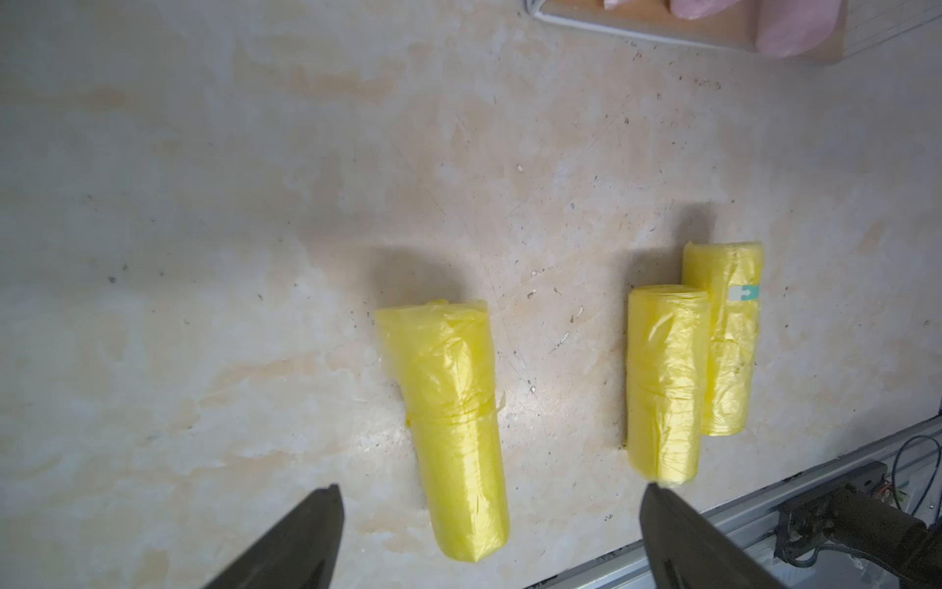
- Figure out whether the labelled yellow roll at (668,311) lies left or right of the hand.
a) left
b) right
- b
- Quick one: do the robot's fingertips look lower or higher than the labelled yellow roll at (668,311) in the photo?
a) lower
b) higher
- a
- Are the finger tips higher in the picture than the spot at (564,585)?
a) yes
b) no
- a
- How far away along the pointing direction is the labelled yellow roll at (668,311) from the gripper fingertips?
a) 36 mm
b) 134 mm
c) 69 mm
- b
